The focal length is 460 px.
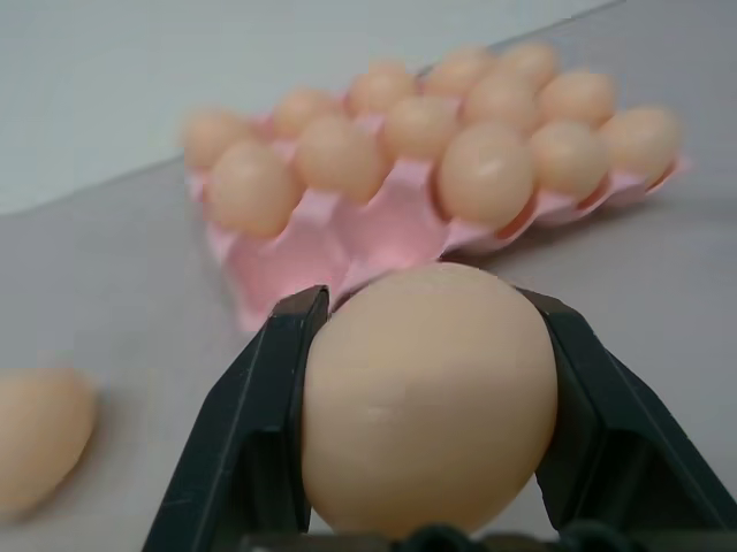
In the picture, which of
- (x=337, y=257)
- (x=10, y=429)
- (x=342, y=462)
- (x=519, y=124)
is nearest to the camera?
(x=342, y=462)

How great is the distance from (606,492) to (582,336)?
0.024m

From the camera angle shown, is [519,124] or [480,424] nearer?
[480,424]

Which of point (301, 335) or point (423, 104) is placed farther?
point (423, 104)

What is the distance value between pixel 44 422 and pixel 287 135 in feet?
0.504

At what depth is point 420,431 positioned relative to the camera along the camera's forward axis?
0.063 meters

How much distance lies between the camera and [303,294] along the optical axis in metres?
0.094

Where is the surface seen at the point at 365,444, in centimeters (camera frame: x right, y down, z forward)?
(0.0, 2.3, 6.3)

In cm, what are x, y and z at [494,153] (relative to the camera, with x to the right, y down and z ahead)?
(5.0, -5.0, 18.1)

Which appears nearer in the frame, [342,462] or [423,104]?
[342,462]

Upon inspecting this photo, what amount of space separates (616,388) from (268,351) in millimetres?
53

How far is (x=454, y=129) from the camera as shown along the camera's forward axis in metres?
0.211

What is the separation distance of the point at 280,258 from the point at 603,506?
15.0cm

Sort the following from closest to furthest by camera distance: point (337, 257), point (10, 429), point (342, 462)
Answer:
point (342, 462), point (10, 429), point (337, 257)

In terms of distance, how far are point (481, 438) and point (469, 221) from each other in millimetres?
129

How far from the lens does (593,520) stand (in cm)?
6.6

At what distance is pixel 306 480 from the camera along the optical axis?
66 millimetres

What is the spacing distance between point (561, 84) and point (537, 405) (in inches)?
9.22

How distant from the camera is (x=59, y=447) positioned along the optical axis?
0.442ft

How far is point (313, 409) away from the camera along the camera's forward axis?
0.066 meters

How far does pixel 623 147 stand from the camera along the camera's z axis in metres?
0.217

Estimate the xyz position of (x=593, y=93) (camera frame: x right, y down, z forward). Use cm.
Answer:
(12.1, -9.9, 24.2)

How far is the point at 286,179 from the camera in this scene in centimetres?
19.6
